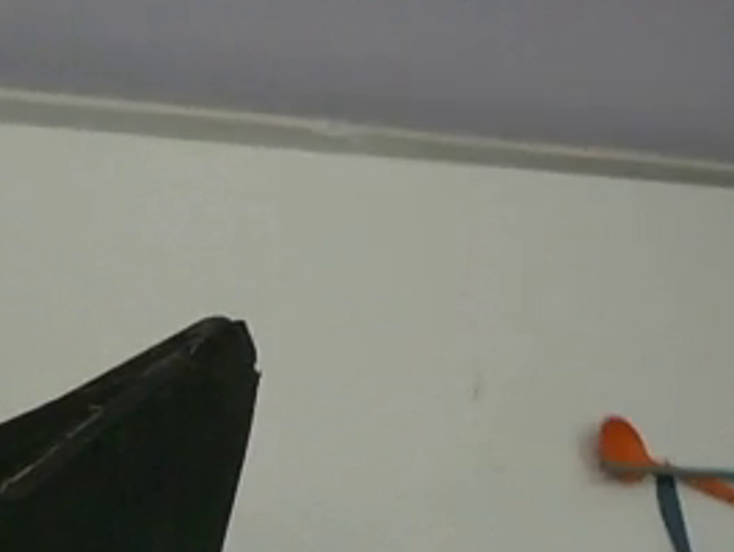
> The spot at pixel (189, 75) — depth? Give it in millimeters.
About 721 mm.
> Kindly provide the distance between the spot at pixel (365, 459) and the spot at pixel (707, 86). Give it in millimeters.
About 445 mm.
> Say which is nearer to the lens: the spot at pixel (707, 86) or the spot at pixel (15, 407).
The spot at pixel (15, 407).
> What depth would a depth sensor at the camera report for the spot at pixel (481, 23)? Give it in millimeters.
About 734 mm.
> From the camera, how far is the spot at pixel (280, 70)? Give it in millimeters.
About 735 mm.
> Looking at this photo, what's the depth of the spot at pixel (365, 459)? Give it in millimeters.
About 600 mm.
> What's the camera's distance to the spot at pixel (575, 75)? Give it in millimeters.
About 799 mm.
